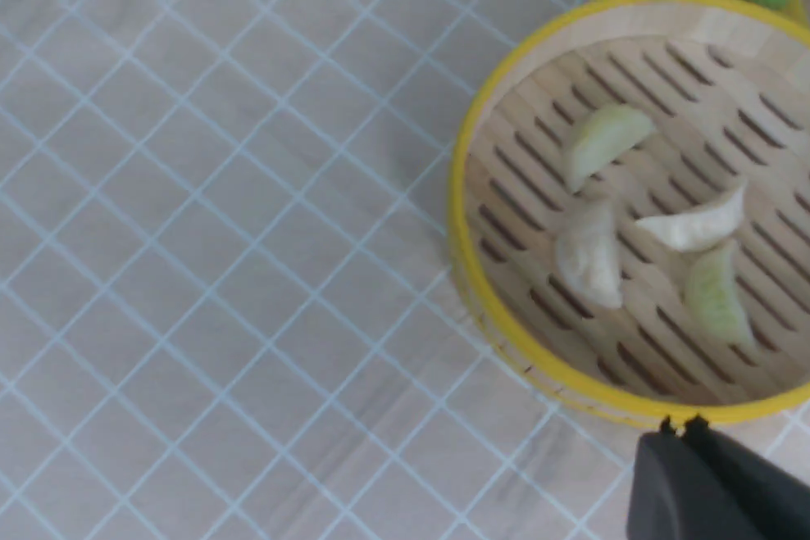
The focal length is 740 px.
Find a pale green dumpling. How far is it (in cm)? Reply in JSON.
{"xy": [712, 301], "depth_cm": 37.6}
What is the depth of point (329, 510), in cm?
41.3
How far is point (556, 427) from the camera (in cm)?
41.1
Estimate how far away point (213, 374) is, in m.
0.434
